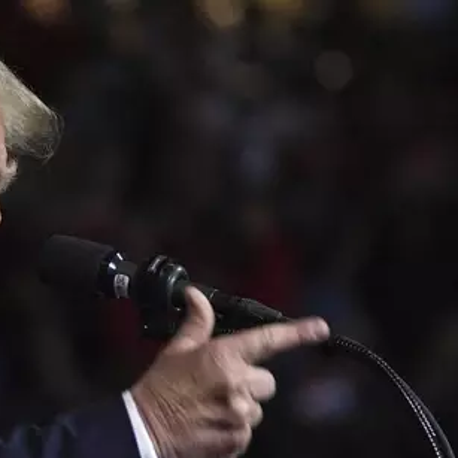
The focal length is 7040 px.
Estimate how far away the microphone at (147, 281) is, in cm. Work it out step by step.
Edges: (42, 248), (286, 318)
Real span across the line of sight ≈ 18.7 cm
Span in pixels = √((286 − 42)² + (318 − 248)²) = 254 px
Distance from the camera = focal length × real span ÷ span in pixels = 7040 × 18.7 ÷ 254 = 518.3 cm
